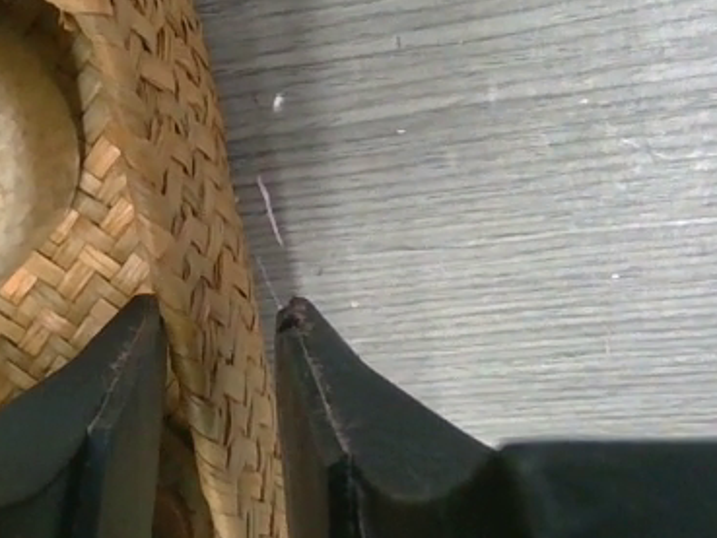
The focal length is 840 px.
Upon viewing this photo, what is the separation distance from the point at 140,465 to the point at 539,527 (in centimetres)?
8.5

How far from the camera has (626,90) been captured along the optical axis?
174 mm

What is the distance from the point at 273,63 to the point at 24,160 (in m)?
0.06

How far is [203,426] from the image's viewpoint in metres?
0.14

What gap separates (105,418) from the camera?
0.09 metres

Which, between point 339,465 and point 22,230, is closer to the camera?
point 339,465

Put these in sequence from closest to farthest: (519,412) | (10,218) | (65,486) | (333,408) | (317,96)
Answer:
(65,486) < (333,408) < (10,218) < (317,96) < (519,412)

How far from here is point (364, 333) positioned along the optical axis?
200 millimetres

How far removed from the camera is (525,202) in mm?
185

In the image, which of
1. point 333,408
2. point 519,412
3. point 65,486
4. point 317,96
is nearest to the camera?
point 65,486

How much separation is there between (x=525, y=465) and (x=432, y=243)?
0.15m

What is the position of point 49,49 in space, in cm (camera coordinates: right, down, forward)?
(-6.6, -4.7, 16.9)

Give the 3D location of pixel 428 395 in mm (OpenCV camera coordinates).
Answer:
(16, 30, 206)

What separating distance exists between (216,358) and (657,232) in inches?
3.90

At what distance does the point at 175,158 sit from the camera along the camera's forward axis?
13.4 cm

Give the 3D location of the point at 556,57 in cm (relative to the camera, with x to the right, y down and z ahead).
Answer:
(3.9, -4.2, 17.1)

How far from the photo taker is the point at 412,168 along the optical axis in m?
0.18

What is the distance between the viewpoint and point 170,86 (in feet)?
0.44

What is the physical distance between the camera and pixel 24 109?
15.3 centimetres

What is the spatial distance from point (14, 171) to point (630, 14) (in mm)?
122

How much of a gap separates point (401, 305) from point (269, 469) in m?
0.05

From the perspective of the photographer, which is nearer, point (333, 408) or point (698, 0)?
point (333, 408)

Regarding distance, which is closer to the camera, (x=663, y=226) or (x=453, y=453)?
(x=453, y=453)
